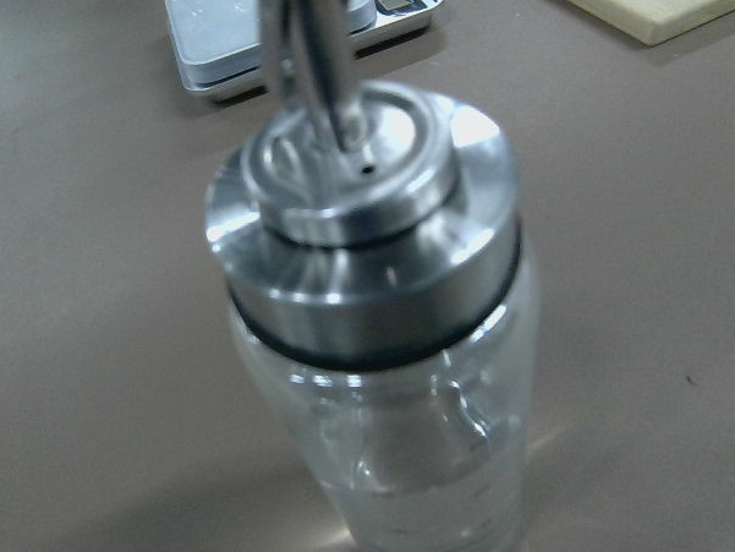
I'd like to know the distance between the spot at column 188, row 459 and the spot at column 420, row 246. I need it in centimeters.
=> 19.5
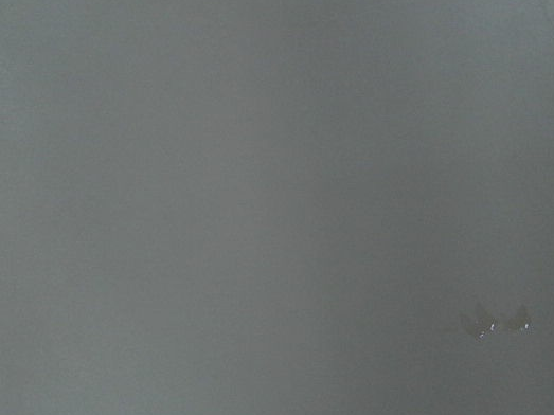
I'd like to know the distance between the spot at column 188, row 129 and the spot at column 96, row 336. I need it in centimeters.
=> 20.1
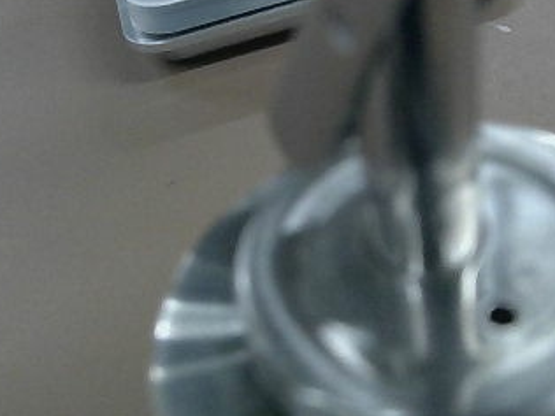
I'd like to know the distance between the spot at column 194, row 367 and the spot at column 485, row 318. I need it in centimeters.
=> 5.9
